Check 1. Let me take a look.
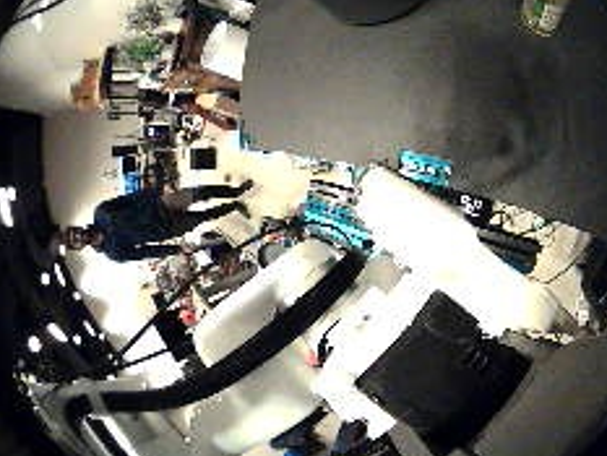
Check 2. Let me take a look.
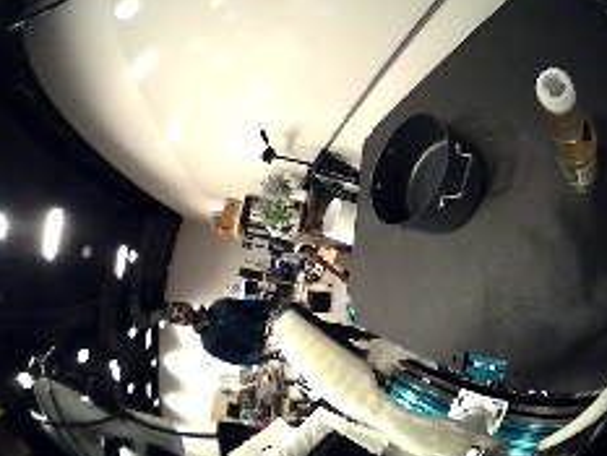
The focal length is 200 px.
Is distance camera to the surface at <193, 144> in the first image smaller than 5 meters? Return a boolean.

true

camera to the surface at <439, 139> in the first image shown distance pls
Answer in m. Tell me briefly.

0.267 meters.

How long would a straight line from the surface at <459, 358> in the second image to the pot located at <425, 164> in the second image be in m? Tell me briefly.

My estimate is 0.503 meters.

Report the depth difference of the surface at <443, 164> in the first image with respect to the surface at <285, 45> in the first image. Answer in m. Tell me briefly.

My estimate is -0.140 meters.

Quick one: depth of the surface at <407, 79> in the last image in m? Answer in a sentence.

The surface at <407, 79> in the last image sits about 0.571 meters away.

